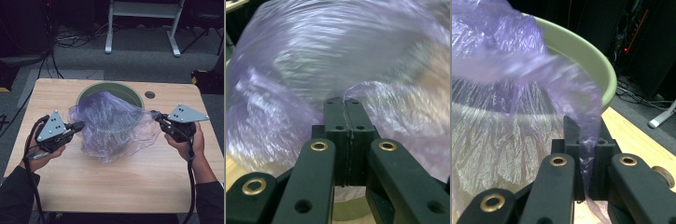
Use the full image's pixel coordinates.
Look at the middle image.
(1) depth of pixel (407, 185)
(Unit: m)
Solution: 0.057 metres
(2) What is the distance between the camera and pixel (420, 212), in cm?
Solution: 4.9 centimetres
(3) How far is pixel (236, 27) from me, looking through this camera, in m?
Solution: 2.036 metres
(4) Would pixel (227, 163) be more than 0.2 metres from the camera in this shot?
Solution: yes
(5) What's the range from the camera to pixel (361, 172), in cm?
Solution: 8.6 centimetres
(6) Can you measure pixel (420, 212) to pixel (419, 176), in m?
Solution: 0.013 metres
